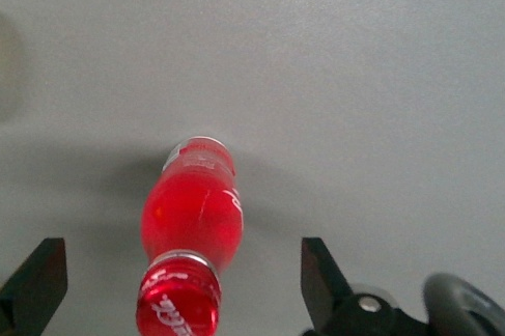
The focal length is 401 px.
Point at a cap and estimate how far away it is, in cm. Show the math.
Position in the image: (178, 312)
Opposite edges: (138, 301), (219, 307)
Size in pixels = √((219 − 138)² + (307 − 301)²) = 81 px
Physical size ≈ 2.4 cm
Distance = focal length × physical size / size in pixels = 401 × 2.4 / 81 = 11.9 cm
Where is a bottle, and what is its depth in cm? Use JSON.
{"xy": [193, 216], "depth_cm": 16.2}
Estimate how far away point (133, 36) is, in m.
0.29
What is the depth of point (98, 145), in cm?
30.1
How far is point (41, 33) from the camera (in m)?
0.29
